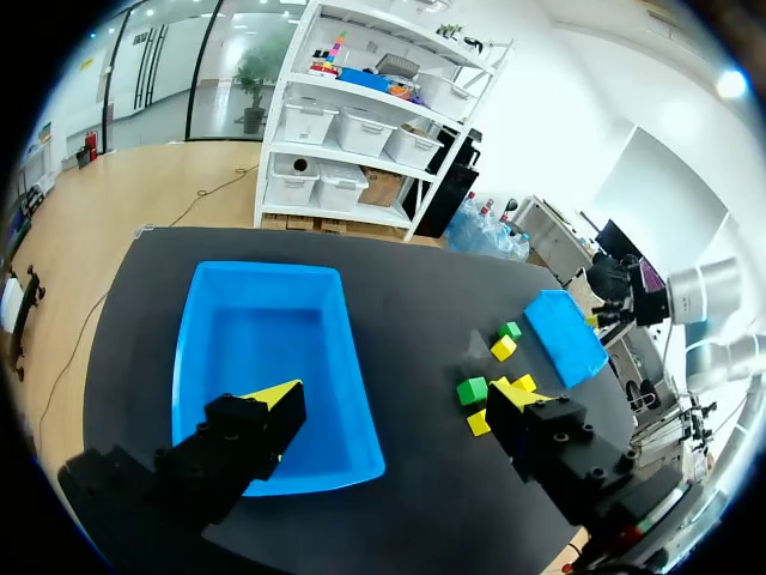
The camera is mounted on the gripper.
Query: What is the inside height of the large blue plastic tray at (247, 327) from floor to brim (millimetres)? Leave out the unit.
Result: 68
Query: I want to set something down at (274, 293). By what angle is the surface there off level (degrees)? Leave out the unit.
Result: 88
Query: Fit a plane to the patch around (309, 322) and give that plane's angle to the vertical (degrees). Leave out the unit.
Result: 88
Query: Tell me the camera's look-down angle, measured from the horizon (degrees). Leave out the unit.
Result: 42
